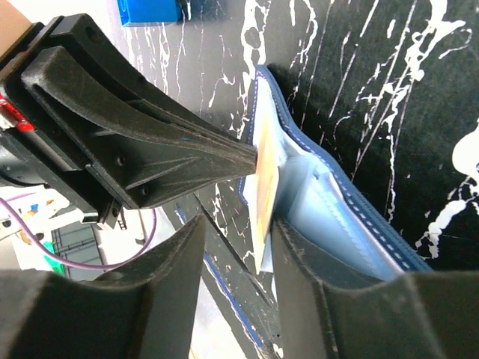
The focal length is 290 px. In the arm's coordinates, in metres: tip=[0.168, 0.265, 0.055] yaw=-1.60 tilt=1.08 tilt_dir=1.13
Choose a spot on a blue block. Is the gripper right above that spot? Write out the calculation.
Blue block: at (135, 11)
Going straight down, the gripper lands at: (301, 199)
Gap right in the image ≈ -0.150 m
Gap up in the image ≈ 0.097 m
Image right, in the arm's axes = (cos(yaw), sin(yaw)) = (cos(-1.60), sin(-1.60)) = (-0.029, -1.000)
Image up, in the arm's axes = (-sin(yaw), cos(yaw)) = (1.000, -0.029)
Move = gap right · image right + gap up · image up = -0.150 · (-0.029, -1.000) + 0.097 · (1.000, -0.029) = (0.101, 0.147) m
Target = tip + move = (0.168, 0.265) + (0.101, 0.147) = (0.269, 0.412) m
Length of the move = √(0.101² + 0.147²) = 0.178 m
Lined up (within 0.02 m)? 0.178 ≥ 0.02, so no
